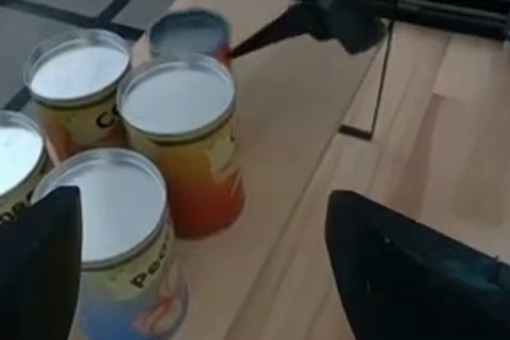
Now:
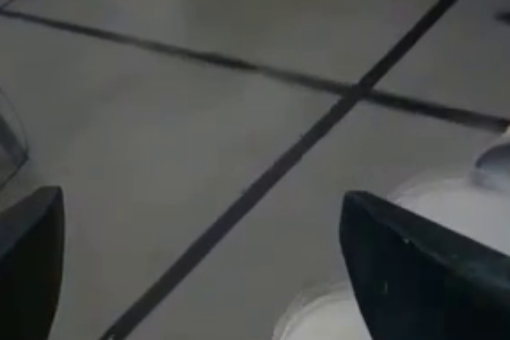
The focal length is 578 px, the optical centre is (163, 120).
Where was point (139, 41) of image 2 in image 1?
out of view
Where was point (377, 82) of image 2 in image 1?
[116, 16]
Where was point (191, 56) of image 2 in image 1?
out of view
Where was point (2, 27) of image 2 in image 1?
out of view
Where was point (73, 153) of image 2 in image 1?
out of view
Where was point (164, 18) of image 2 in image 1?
out of view
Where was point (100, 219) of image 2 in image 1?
out of view
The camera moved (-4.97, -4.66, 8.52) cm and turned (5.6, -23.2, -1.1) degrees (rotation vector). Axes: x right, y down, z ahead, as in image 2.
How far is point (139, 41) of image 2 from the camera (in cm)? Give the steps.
Same point in image 1: out of view, so can't triangulate
Depth ≈ 321.5 cm
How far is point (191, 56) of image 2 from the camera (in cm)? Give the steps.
Same point in image 1: out of view, so can't triangulate
Depth ≈ 286.0 cm
